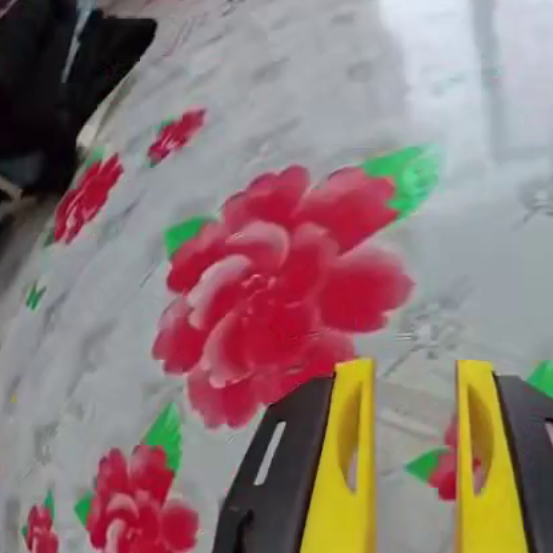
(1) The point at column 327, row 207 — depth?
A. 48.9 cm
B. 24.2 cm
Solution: B
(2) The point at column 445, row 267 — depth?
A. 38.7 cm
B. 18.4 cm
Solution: B
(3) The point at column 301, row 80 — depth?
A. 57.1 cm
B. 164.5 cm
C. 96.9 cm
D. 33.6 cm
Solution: D
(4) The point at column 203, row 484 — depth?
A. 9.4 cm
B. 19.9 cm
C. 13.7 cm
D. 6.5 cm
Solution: B
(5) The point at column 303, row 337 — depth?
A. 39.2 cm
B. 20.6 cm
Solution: B
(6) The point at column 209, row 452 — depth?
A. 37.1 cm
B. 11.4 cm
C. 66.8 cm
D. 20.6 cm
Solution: D
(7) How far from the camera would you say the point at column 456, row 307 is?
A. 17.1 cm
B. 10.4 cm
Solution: A
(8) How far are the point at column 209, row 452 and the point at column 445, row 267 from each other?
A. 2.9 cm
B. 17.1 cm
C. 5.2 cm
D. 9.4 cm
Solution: B
